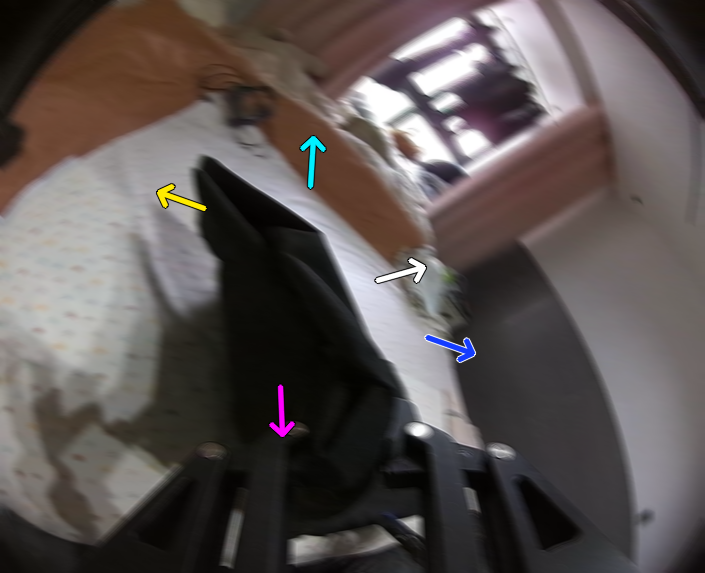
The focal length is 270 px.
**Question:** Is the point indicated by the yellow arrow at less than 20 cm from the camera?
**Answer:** nope

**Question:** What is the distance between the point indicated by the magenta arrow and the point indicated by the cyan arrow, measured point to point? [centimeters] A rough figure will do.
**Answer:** 84 cm

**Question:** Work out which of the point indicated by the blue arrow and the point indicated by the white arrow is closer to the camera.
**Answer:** the point indicated by the white arrow

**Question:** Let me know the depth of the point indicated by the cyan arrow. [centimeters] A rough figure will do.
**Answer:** 70 cm

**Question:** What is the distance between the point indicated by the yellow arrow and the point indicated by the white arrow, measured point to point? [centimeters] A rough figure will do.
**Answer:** 94 cm

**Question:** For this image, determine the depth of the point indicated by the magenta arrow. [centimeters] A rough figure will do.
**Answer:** 8 cm

